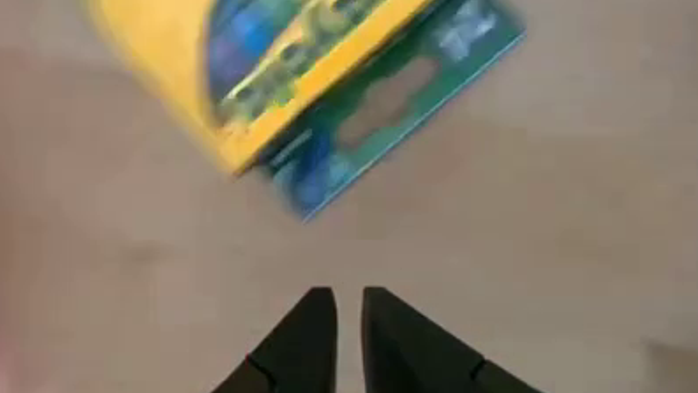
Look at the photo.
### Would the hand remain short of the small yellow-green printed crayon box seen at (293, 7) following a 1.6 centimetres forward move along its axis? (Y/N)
Y.

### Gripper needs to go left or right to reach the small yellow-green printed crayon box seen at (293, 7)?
Left.

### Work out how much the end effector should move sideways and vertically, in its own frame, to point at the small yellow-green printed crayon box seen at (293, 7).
Left 1.2 centimetres, up 5.4 centimetres.

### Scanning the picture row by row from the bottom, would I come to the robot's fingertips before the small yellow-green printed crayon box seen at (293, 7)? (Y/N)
Y.

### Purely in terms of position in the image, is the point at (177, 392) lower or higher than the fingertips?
Lower.

